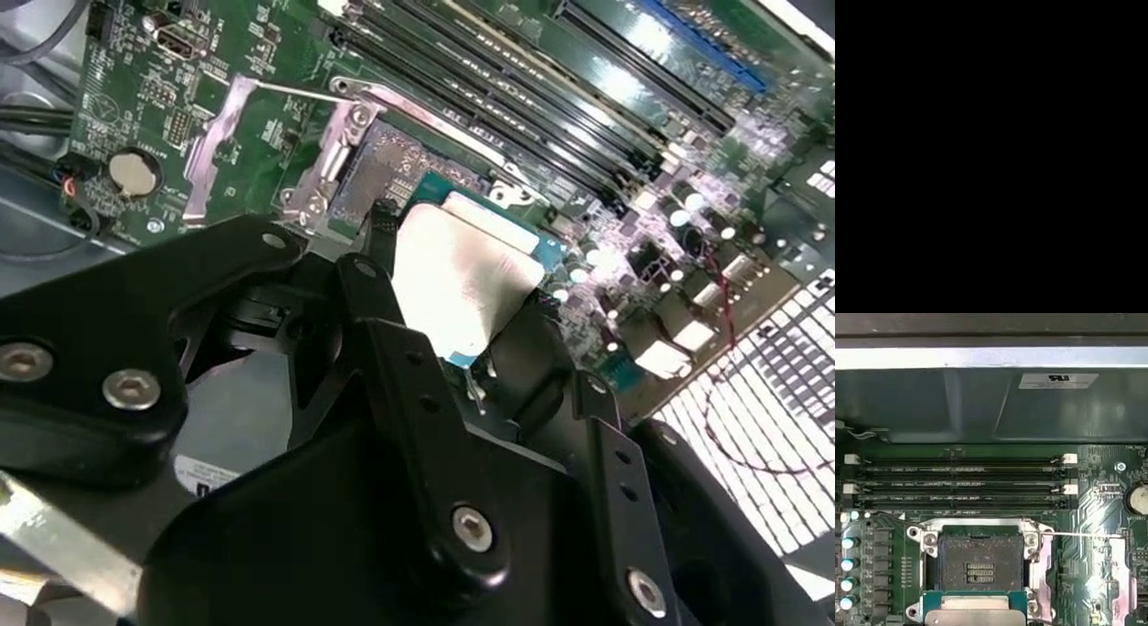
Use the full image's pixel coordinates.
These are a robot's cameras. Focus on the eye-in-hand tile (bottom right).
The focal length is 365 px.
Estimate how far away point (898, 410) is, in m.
0.193
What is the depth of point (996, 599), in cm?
15.6
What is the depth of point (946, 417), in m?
0.205
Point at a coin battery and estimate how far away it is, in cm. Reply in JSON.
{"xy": [1141, 499], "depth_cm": 24.8}
